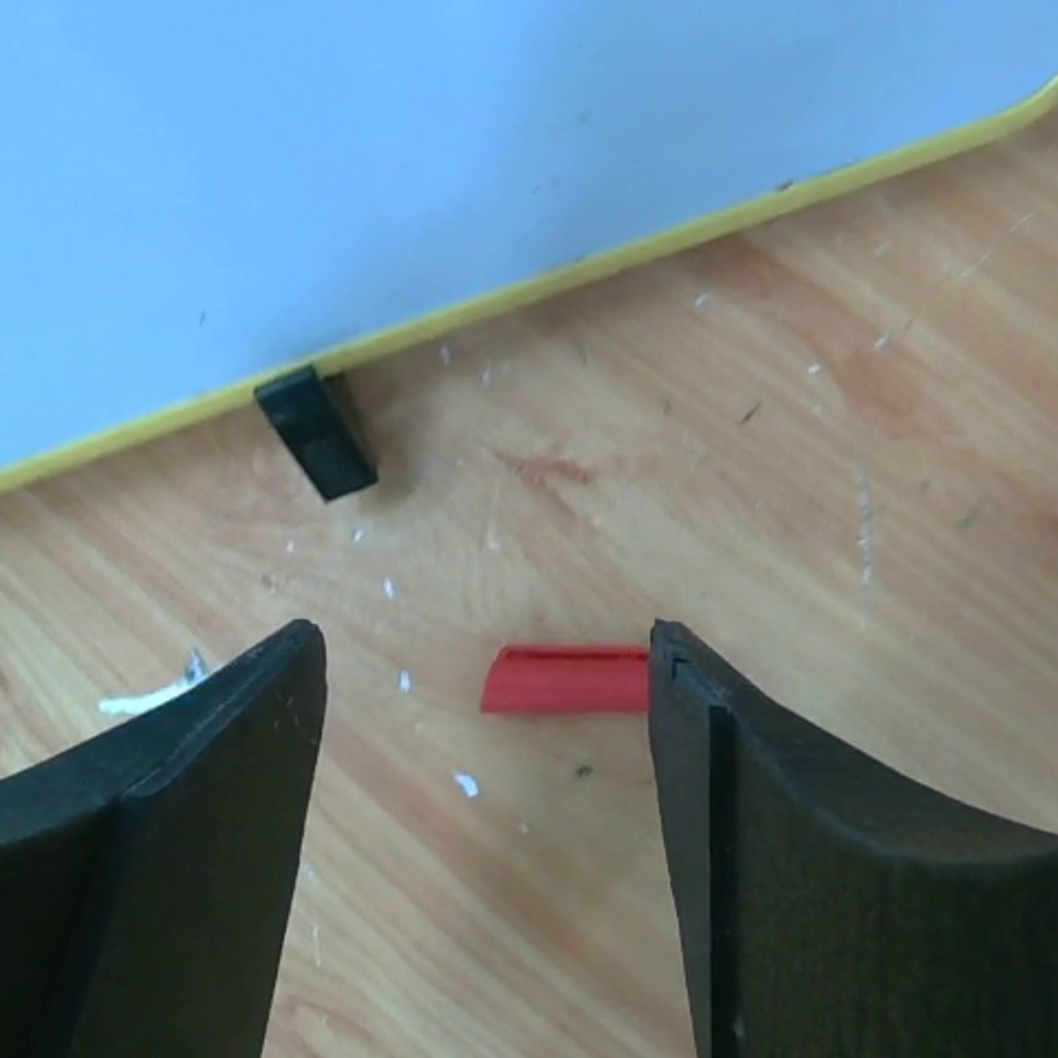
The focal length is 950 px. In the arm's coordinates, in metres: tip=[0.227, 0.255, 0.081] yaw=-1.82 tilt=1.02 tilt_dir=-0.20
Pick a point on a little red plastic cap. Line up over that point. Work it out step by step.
Little red plastic cap: at (563, 677)
Spot straight below the gripper: (516, 652)
Error right in the picture ≈ 0.010 m
Error up in the picture ≈ -0.006 m
Picture right, in the arm's axes = (cos(yaw), sin(yaw)) = (cos(-1.82), sin(-1.82)) = (-0.247, -0.969)
Picture up, in the arm's axes = (-sin(yaw), cos(yaw)) = (0.969, -0.247)
Move = error right * picture right + error up * picture up = 0.010 * (-0.247, -0.969) + (-0.006) * (0.969, -0.247) = (-0.008, -0.008) m
Goal = tip + move = (0.227, 0.255) + (-0.008, -0.008) = (0.219, 0.247) m
Distance to move = sqrt((-0.008)^2 + (-0.008)^2) = 0.011 m
Lined up already (within 0.02 m)? 0.011 < 0.02, so yes
